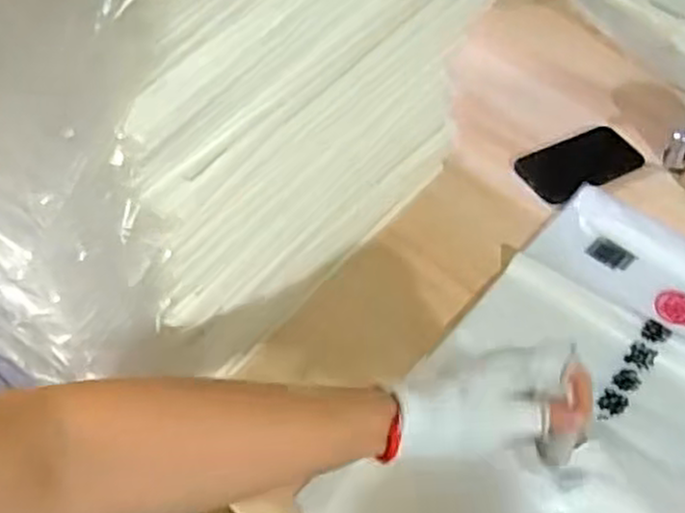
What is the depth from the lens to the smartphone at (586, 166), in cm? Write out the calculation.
Edges: (528, 186), (631, 144)
True span parallel to the image plane ≈ 13.1 cm
Apparent span = √((631 − 528)² + (186 − 144)²) = 111 px
Focal length ≈ 750 px
Depth = focal length × true span ÷ apparent span = 750 × 13.1 ÷ 111 = 88.5 cm
